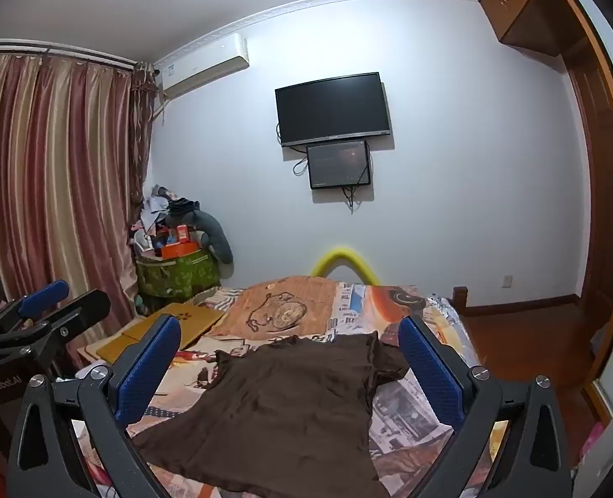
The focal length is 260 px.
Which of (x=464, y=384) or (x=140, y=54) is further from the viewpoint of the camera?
(x=140, y=54)

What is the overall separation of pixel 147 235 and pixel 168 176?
1.971ft

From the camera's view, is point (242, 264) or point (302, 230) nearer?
point (302, 230)

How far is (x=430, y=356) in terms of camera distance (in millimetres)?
93

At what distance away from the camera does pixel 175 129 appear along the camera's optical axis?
1.943 metres

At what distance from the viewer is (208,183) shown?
6.432ft

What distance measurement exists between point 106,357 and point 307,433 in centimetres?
80.3

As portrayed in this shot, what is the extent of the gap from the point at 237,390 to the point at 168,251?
147.4cm

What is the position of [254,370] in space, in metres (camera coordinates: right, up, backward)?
(-0.112, -0.274, -0.531)

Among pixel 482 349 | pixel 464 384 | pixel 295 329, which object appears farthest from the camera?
pixel 482 349

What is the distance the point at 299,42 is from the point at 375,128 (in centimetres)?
91.8

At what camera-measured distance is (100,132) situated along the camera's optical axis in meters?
1.453

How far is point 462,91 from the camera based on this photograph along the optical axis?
128.5 centimetres

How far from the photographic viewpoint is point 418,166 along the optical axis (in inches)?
59.48

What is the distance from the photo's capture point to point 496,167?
134.3cm

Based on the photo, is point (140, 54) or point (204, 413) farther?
point (140, 54)

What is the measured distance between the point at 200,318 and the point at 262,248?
99.5cm

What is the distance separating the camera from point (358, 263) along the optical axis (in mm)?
1739

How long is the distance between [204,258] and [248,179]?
0.684 m

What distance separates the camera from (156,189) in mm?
2013

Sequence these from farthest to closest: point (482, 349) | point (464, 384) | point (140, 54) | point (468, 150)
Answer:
point (140, 54), point (468, 150), point (482, 349), point (464, 384)

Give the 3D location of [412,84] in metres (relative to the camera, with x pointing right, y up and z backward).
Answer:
(0.729, 1.086, -1.376)

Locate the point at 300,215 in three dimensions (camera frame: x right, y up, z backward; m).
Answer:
(-0.040, 0.231, -1.813)
